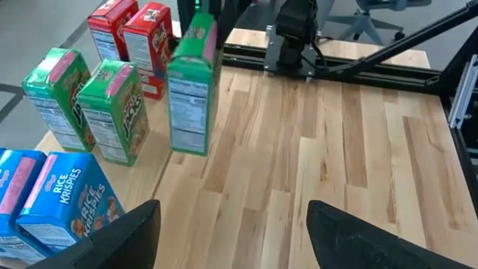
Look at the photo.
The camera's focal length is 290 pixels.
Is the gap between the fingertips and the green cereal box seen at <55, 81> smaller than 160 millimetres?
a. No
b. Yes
a. No
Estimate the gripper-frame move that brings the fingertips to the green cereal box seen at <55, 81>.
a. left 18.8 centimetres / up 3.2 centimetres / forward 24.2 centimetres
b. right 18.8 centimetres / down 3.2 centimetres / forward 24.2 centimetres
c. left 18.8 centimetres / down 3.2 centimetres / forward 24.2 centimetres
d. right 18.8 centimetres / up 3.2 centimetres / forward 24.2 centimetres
a. left 18.8 centimetres / up 3.2 centimetres / forward 24.2 centimetres
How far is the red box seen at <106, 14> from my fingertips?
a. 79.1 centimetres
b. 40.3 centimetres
b. 40.3 centimetres
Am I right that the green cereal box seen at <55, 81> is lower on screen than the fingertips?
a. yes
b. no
b. no
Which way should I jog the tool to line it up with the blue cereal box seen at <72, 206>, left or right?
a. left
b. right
a. left
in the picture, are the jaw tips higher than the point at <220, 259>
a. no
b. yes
b. yes
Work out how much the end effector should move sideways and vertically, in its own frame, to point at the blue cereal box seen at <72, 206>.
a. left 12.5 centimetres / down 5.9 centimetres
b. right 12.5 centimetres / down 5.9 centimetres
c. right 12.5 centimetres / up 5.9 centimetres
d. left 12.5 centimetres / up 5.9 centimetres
a. left 12.5 centimetres / down 5.9 centimetres
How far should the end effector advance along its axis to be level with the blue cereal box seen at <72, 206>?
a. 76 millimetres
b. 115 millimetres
b. 115 millimetres
